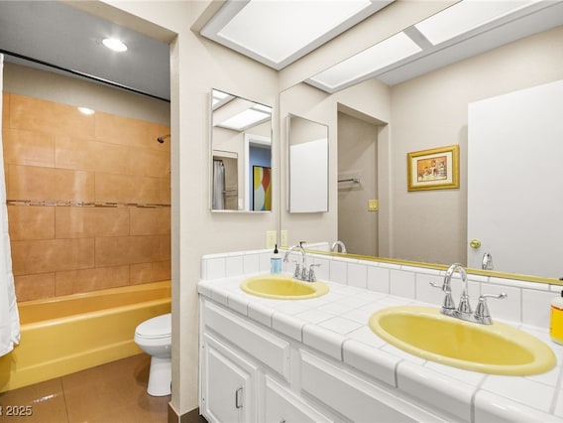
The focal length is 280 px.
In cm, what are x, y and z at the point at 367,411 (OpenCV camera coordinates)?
(23, 54, 74)

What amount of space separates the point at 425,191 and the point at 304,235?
827 mm

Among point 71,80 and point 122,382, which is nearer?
point 122,382

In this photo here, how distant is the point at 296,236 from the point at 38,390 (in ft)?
6.69

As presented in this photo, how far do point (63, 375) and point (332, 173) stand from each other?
245 centimetres

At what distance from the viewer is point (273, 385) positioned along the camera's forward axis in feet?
3.48

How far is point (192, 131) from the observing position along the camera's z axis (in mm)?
1593

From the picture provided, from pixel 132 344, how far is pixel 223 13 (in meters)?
2.55

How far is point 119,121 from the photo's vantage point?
9.71ft

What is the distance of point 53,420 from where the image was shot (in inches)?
65.9

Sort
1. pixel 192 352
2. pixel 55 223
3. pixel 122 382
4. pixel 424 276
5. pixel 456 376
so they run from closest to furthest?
pixel 456 376 → pixel 424 276 → pixel 192 352 → pixel 122 382 → pixel 55 223

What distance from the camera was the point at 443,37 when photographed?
1.19 m

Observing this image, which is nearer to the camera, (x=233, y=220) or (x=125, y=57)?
(x=233, y=220)

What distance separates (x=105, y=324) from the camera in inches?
92.3

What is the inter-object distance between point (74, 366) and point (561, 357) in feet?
9.36

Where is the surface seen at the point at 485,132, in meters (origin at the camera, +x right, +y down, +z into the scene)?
(0.78, -0.30, 1.03)

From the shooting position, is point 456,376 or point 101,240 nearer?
point 456,376

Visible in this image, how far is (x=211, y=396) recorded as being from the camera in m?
1.47

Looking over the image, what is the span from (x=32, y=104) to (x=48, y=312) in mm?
1791

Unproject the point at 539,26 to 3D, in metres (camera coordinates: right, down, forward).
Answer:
(0.89, -0.64, 0.93)

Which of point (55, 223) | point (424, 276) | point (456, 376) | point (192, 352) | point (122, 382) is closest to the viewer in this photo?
point (456, 376)

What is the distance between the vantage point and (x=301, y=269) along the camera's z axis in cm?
159

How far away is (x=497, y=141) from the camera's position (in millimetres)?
1007
